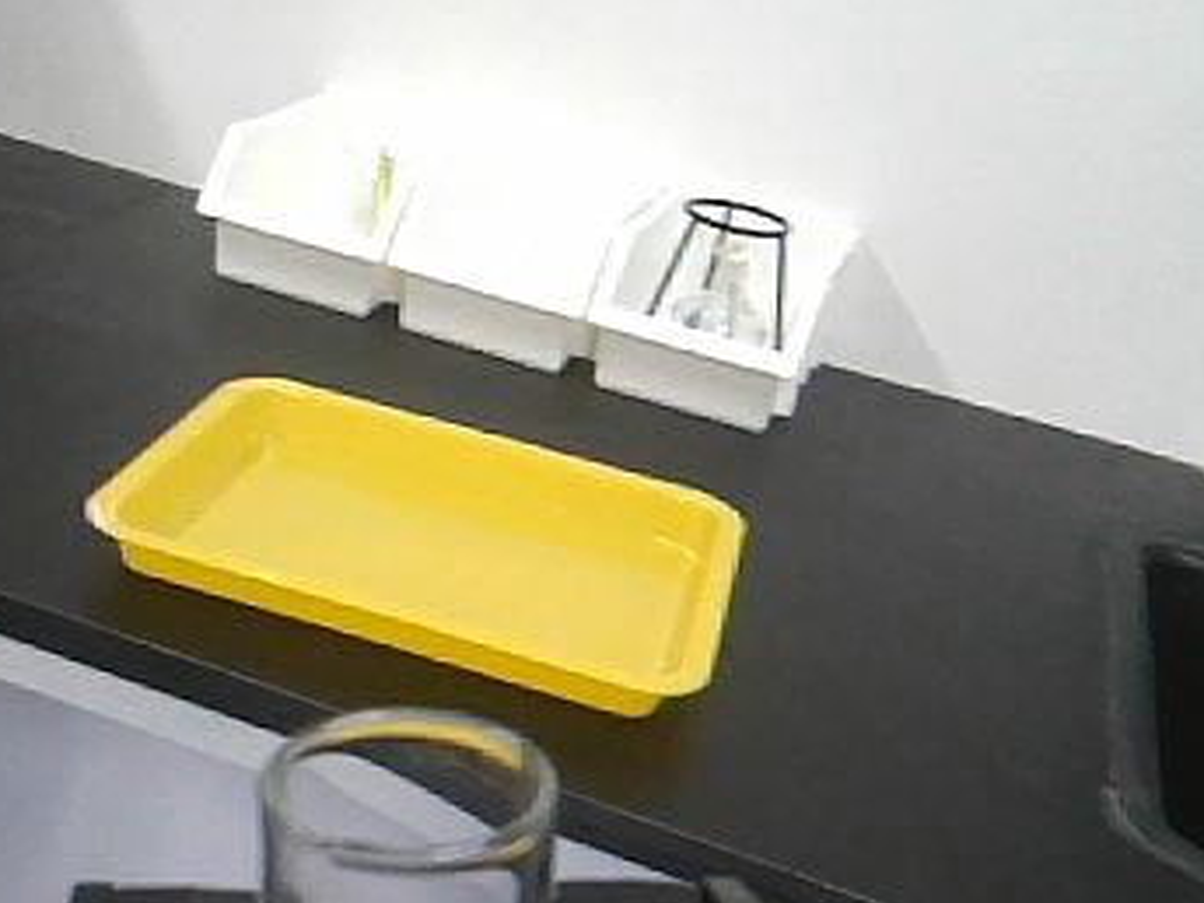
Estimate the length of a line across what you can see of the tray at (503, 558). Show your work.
Actual span ≈ 33.3 cm
Opposite edges: (137, 457), (721, 619)
Span in the image = √((721 − 137)² + (619 − 457)²) = 606 px
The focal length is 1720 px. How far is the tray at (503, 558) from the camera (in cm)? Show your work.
Distance from the camera = focal length × actual span ÷ span in the image = 1720 × 33.3 ÷ 606 = 94.5 cm
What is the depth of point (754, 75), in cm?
138.1
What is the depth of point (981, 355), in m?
1.40
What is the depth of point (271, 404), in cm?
109.7
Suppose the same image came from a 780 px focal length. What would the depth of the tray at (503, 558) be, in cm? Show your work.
Distance from the camera = focal length × actual span ÷ span in the image = 780 × 33.3 ÷ 606 = 42.9 cm
